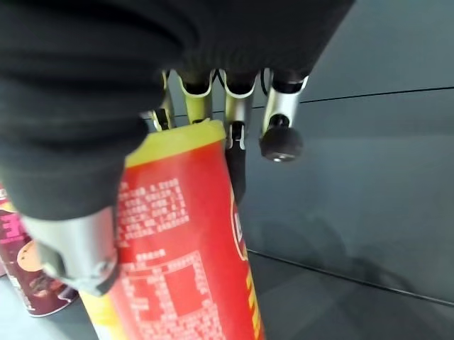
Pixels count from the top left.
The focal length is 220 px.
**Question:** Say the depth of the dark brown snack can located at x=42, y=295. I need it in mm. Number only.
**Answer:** 251

